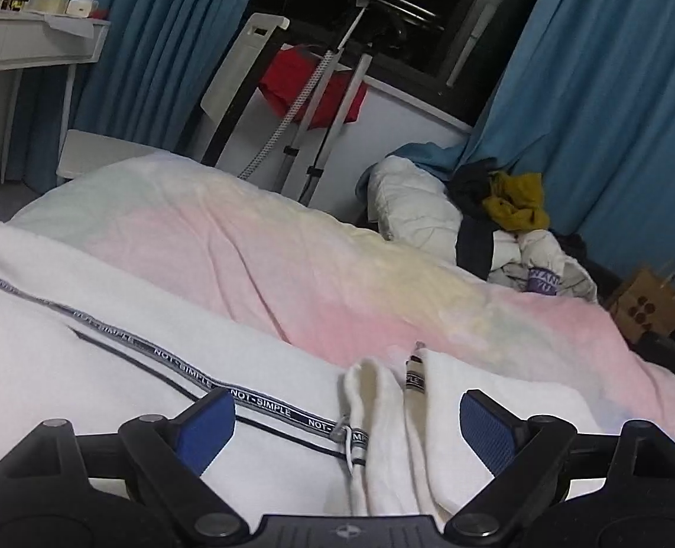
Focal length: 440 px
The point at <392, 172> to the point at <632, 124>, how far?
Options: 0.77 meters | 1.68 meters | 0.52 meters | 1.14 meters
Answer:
1.14 meters
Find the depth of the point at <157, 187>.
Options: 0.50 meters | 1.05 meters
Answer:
0.50 meters
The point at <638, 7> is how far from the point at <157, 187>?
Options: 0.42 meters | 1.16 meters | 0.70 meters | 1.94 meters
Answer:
1.94 meters
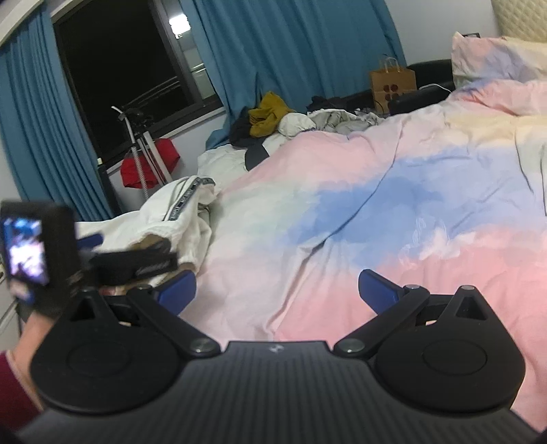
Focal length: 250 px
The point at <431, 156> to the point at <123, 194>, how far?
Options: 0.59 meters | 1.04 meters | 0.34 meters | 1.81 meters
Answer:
1.81 meters
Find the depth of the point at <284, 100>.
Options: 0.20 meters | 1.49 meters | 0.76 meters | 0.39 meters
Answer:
1.49 meters
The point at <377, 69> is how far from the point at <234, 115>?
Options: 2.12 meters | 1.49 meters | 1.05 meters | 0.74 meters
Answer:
1.05 meters
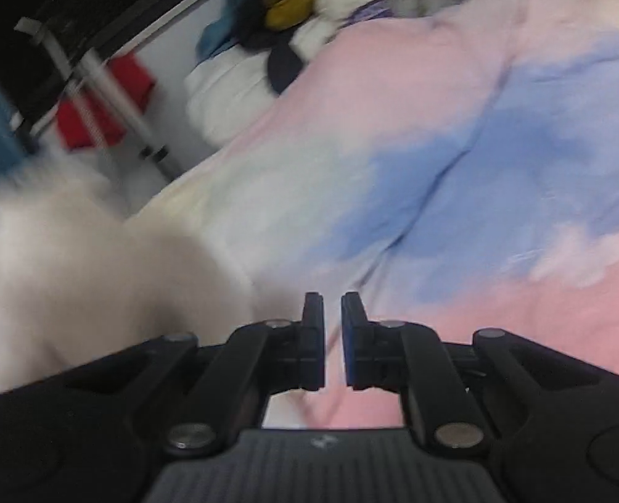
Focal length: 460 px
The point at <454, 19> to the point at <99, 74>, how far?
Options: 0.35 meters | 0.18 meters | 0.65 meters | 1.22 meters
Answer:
1.22 meters
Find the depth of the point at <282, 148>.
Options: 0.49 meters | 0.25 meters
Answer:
0.49 meters
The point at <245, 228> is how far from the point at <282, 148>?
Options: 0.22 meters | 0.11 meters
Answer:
0.11 meters
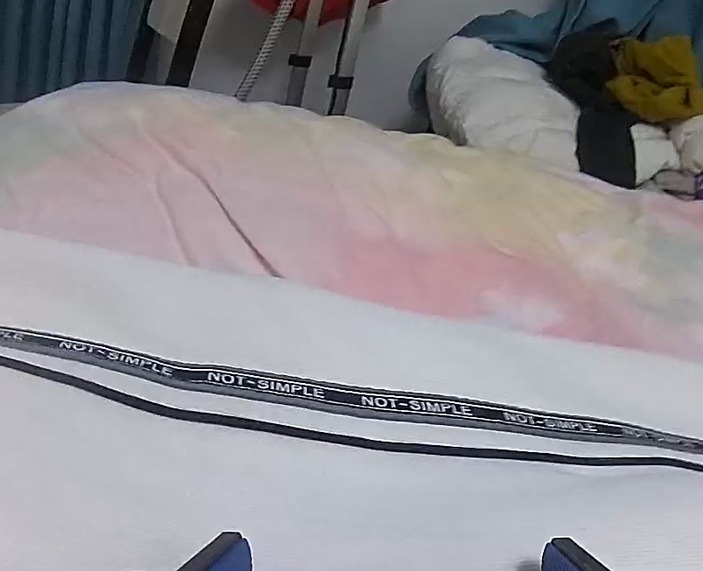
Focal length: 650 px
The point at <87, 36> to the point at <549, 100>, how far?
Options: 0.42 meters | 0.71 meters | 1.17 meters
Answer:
1.17 meters
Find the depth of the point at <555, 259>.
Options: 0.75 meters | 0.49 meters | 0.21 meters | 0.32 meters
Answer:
0.49 meters
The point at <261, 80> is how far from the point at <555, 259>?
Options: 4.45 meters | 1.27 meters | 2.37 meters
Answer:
1.27 meters
